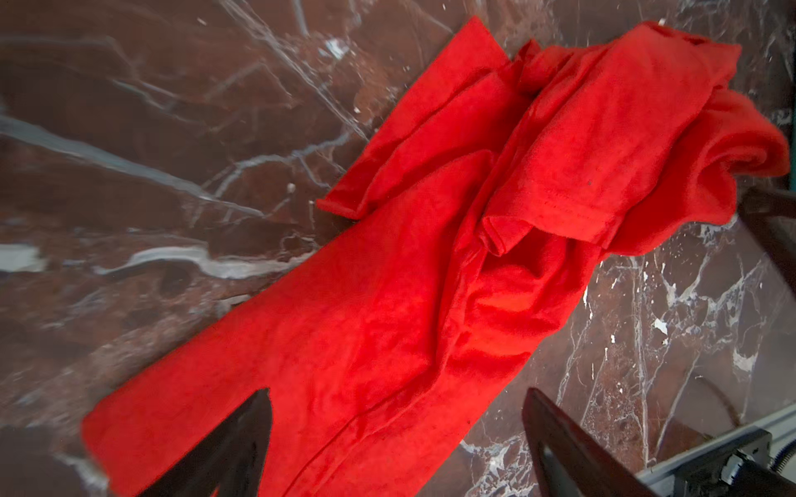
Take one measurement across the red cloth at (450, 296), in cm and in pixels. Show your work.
True span ≈ 18.6 cm
Edge pixels: (345, 175), (516, 372)
Span in the image = √((516 - 345)² + (372 - 175)²) = 261 px
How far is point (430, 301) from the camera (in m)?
0.185
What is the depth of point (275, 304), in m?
0.151
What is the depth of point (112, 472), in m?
0.136
